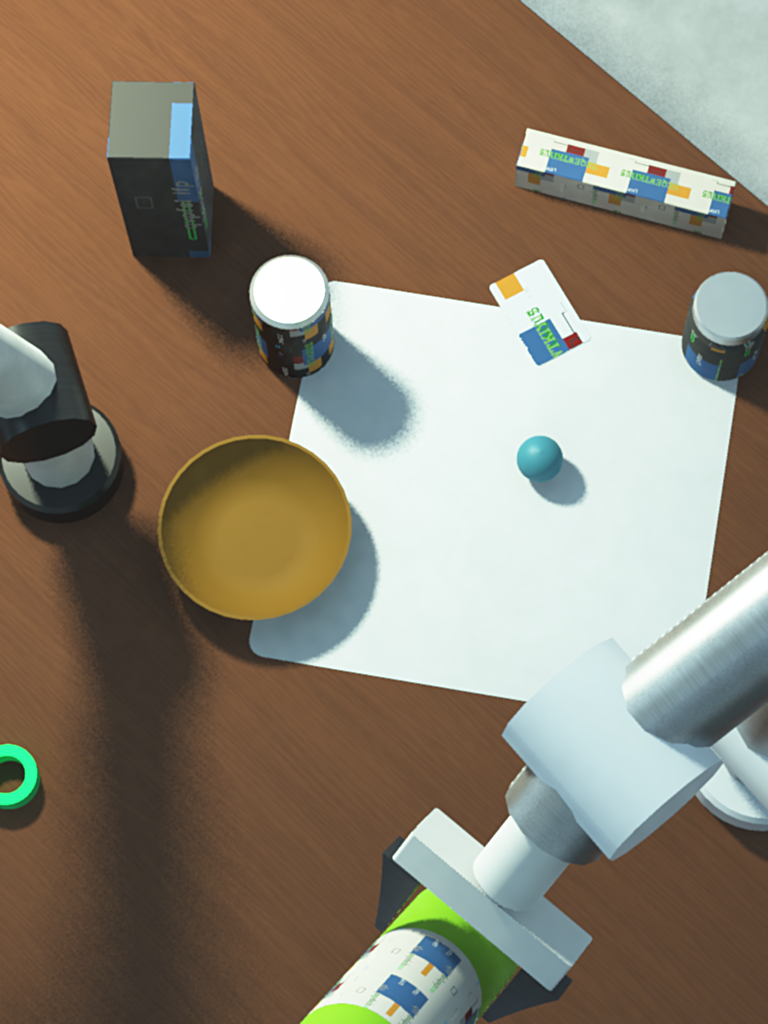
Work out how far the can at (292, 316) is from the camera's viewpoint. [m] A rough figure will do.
2.2
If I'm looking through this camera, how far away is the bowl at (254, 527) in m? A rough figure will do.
2.3
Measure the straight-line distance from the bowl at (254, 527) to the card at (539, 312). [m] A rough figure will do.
0.3
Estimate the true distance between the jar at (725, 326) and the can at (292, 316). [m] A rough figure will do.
0.4
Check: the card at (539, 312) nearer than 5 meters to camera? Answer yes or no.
Yes.
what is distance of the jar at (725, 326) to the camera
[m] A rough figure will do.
2.2
